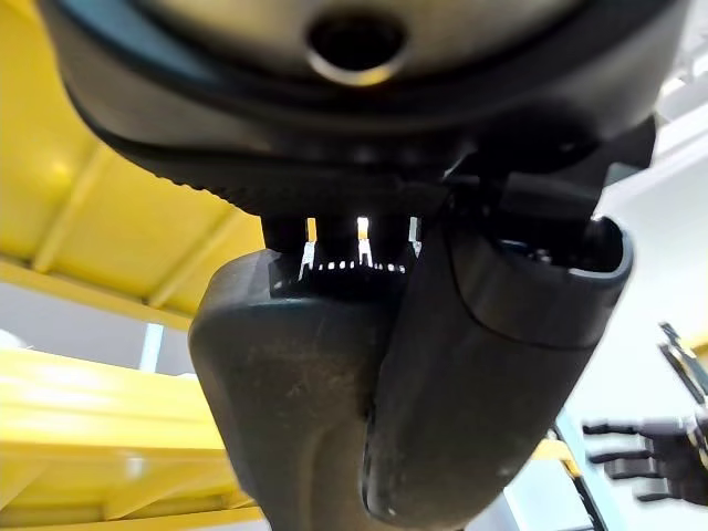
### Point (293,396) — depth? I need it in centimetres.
That's 8.8 cm.

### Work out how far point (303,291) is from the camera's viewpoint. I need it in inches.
Depth: 3.2 in.

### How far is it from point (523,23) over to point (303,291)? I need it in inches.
Straight line: 2.5 in.

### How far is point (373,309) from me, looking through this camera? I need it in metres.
About 0.078 m from the camera.

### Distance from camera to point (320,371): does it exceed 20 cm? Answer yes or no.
No

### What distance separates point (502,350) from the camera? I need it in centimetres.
6.3 cm or so.

